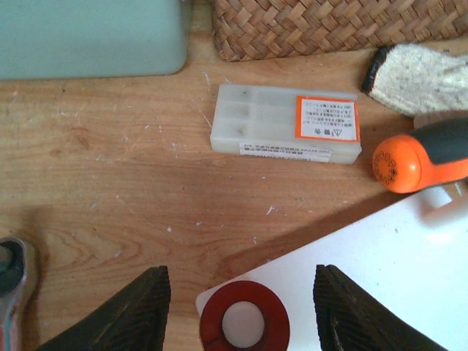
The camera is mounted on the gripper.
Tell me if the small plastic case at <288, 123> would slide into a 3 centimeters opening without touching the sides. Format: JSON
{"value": false}

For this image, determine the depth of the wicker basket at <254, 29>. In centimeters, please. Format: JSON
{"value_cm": 20.1}

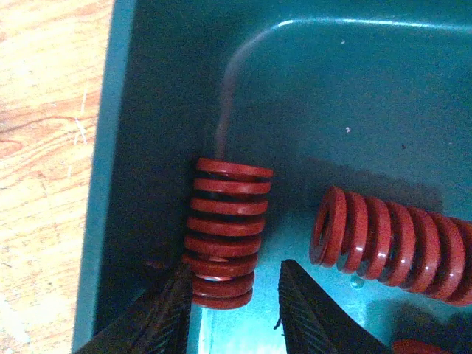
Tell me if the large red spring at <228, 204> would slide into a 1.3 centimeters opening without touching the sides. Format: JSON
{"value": false}

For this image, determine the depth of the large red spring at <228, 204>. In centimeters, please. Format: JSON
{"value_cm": 9.7}

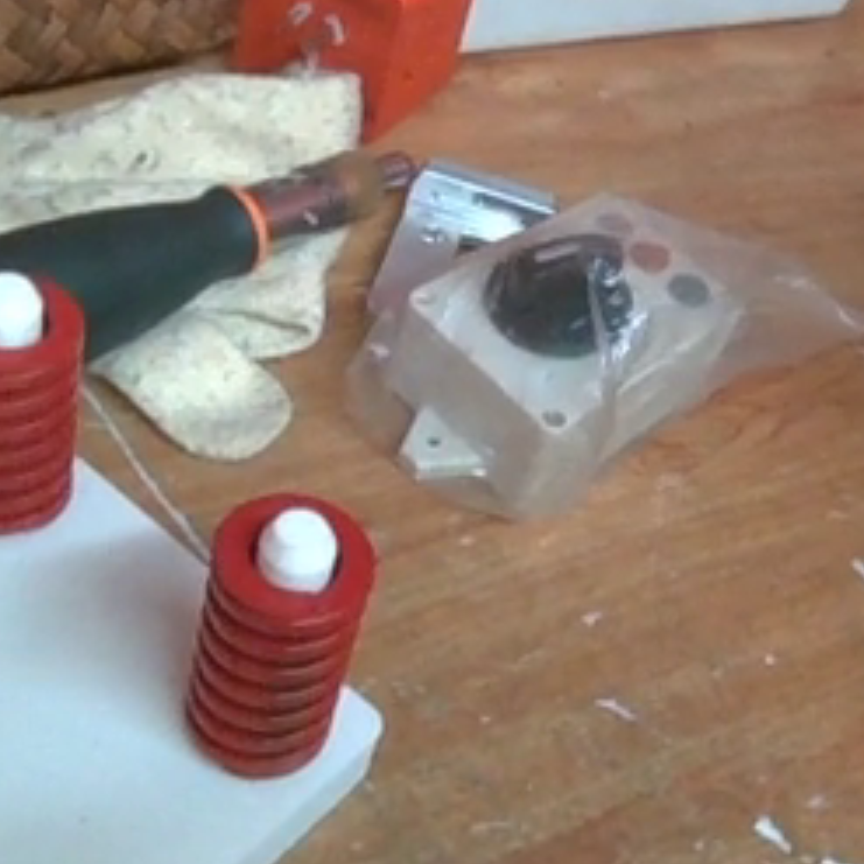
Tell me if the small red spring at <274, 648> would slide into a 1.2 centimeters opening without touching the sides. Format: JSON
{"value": false}

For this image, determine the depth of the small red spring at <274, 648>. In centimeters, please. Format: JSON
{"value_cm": 24.1}

